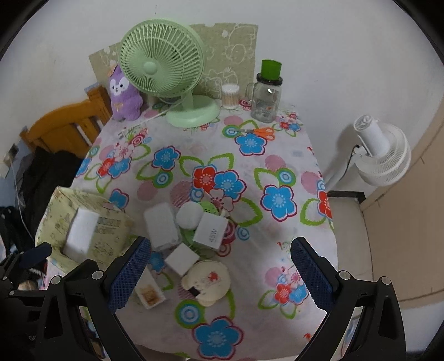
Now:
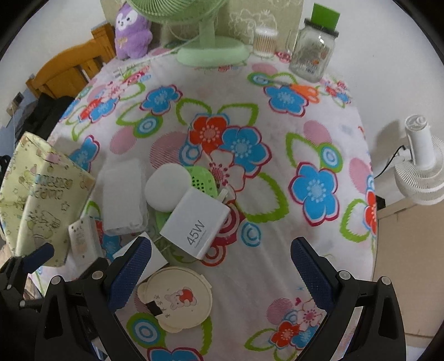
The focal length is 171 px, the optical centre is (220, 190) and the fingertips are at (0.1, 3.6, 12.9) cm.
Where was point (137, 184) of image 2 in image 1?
[170, 217]
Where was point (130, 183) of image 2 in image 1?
[165, 217]
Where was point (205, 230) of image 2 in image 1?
[218, 233]
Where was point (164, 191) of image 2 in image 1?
[189, 217]
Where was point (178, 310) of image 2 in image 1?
[210, 287]
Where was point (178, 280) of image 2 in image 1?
[207, 268]
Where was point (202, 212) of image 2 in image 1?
[214, 224]
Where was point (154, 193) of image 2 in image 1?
[183, 220]
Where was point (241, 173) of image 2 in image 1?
[230, 200]
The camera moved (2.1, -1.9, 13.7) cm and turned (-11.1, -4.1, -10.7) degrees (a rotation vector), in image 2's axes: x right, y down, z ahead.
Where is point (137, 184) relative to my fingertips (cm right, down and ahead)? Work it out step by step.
In image 1: (170, 217)
Lens distortion: too large to triangulate
Depth ≈ 17.3 cm
Right of the camera ≈ -9.1 cm
Down from the camera ≈ -0.6 cm
Offset = (right, down, depth) − fingertips = (-9.1, -0.6, 17.3) − (0.1, 3.6, 12.9) = (-9.2, -4.2, 4.4) cm
Between the fingers? no
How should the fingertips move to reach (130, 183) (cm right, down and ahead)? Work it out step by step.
In image 1: (165, 217)
Lens distortion: too large to triangulate
Depth ≈ 17.3 cm
Right of the camera ≈ -10.1 cm
Down from the camera ≈ -0.8 cm
Offset = (right, down, depth) − fingertips = (-10.1, -0.8, 17.3) − (0.1, 3.6, 12.9) = (-10.2, -4.4, 4.4) cm
Between the fingers? no
